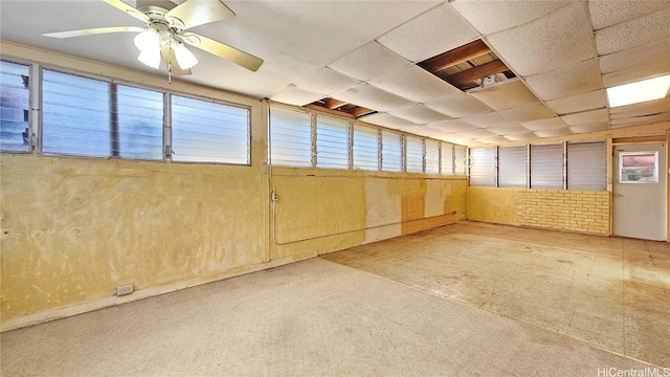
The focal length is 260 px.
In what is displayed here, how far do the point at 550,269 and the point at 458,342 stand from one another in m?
2.66

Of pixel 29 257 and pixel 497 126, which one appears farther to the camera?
pixel 497 126

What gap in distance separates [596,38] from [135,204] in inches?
182

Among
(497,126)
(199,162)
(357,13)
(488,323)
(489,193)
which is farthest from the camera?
(489,193)

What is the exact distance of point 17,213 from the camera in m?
2.31

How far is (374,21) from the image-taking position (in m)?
2.03

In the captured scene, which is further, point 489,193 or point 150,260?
point 489,193

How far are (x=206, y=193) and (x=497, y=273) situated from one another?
3987 mm

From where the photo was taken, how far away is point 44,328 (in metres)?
2.31

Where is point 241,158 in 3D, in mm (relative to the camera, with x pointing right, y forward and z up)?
(-1329, 3742, 423)

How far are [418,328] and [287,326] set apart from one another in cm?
114

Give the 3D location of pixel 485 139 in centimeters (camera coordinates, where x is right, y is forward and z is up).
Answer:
(401, 704, 130)

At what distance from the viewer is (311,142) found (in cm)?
455

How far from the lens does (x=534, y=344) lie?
2.03m

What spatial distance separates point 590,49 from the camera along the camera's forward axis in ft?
7.84

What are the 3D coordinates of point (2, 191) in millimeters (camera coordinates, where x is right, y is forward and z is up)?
(-2839, 2254, -22)

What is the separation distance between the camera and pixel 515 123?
5203mm

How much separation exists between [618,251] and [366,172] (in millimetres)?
4696

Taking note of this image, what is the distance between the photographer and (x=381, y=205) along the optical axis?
5680 mm

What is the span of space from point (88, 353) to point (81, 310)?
87 cm

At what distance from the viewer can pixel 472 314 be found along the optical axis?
249 cm

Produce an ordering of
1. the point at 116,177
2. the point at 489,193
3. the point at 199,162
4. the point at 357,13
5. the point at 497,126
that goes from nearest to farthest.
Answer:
the point at 357,13, the point at 116,177, the point at 199,162, the point at 497,126, the point at 489,193

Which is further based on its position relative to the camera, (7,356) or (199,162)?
(199,162)
